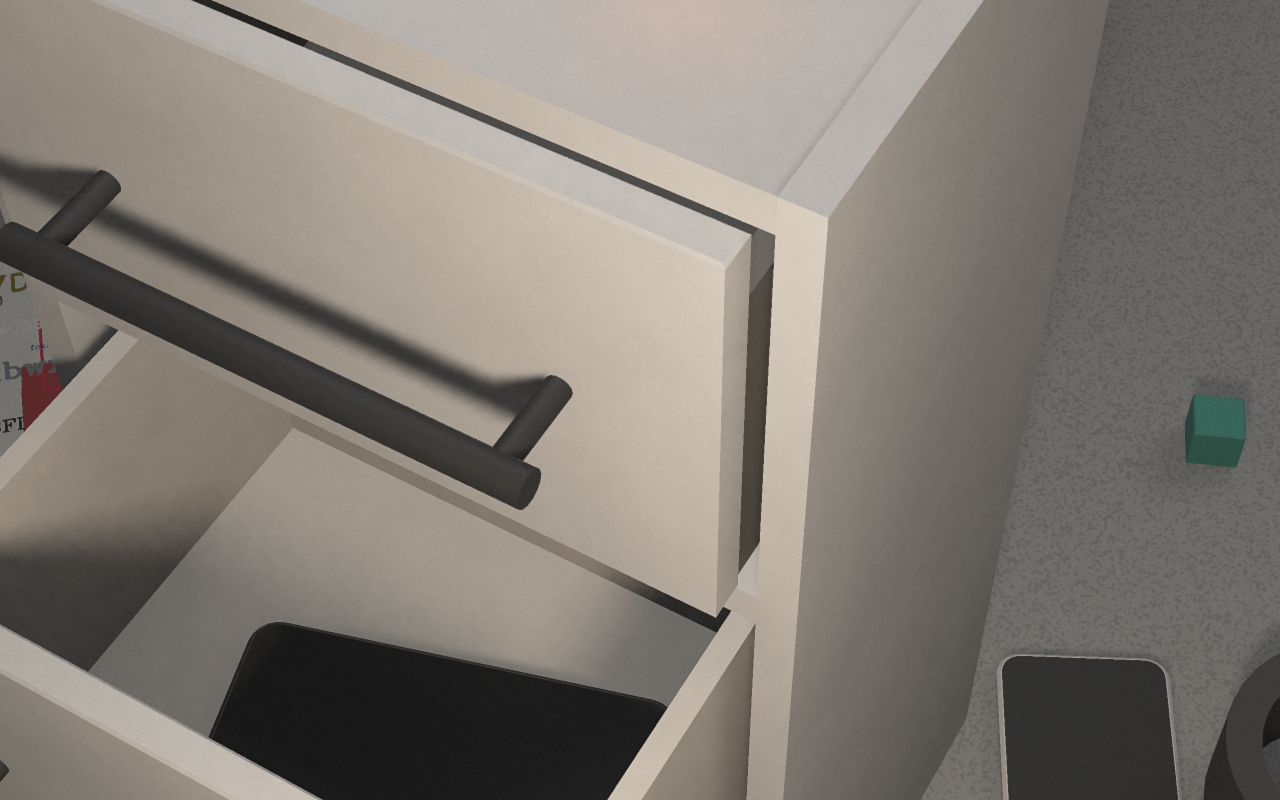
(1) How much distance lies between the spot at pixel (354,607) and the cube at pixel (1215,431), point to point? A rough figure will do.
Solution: about 43 centimetres
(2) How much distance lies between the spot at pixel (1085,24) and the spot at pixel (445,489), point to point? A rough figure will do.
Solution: about 30 centimetres
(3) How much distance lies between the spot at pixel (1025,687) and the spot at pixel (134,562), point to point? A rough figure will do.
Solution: about 38 centimetres
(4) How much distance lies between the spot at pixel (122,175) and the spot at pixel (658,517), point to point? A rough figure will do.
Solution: about 17 centimetres
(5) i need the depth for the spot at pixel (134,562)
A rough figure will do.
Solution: about 78 centimetres
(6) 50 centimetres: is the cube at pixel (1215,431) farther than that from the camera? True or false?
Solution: true
